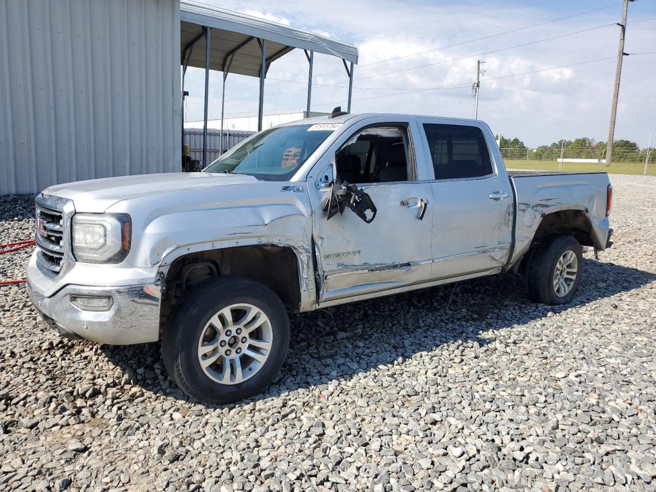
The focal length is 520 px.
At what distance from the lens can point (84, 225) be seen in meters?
3.13

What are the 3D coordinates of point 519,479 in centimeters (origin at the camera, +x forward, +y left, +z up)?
(271, -100, -122)

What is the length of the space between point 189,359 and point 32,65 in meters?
8.73

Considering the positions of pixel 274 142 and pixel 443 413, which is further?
pixel 274 142

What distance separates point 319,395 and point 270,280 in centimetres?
91

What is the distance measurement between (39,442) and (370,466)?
1.89m

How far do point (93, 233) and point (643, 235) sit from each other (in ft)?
35.5

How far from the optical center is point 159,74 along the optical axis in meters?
10.9

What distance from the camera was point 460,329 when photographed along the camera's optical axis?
491cm

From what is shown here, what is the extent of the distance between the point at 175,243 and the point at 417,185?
2.14m

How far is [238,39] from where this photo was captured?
14.2m

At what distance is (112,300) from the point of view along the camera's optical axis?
118 inches

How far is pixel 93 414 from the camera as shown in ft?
10.7

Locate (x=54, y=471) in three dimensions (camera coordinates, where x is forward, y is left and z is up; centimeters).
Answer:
(271, 143, -118)

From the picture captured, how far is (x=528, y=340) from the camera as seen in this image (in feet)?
15.3

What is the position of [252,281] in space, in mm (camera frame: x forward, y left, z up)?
(3434, 500, -232)

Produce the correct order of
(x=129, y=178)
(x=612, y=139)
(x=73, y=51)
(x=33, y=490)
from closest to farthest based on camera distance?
1. (x=33, y=490)
2. (x=129, y=178)
3. (x=73, y=51)
4. (x=612, y=139)

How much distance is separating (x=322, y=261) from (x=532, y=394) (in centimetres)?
175

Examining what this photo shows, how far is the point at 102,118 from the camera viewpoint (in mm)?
10359

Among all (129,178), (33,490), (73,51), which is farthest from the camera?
(73,51)

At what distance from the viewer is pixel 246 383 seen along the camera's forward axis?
3.45m

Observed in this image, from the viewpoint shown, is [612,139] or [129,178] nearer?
[129,178]

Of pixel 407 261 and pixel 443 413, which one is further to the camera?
pixel 407 261
